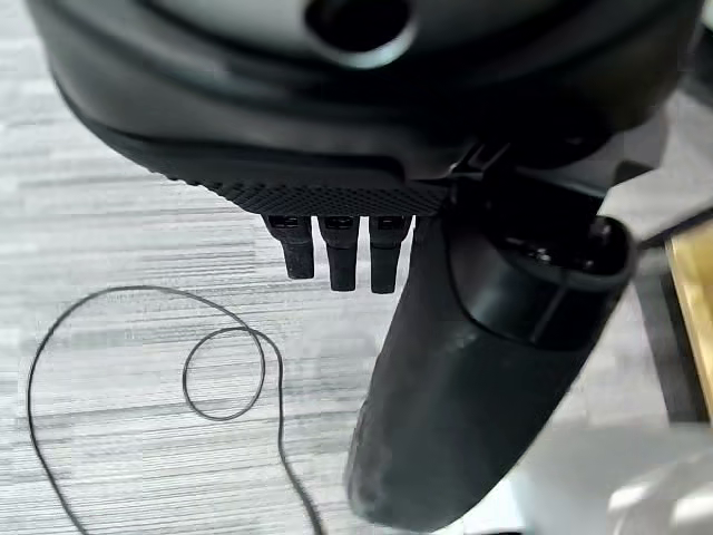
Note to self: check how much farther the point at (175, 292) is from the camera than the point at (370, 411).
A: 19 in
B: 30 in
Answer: A
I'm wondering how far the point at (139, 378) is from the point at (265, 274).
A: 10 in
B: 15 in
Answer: A
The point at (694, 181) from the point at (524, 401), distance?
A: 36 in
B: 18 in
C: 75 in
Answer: A
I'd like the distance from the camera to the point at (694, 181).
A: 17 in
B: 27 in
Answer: B
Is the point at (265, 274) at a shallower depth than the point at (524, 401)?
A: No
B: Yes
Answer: A
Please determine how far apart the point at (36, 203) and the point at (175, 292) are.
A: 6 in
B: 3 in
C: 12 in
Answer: C
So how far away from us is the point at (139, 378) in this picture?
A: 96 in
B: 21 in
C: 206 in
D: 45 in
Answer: B
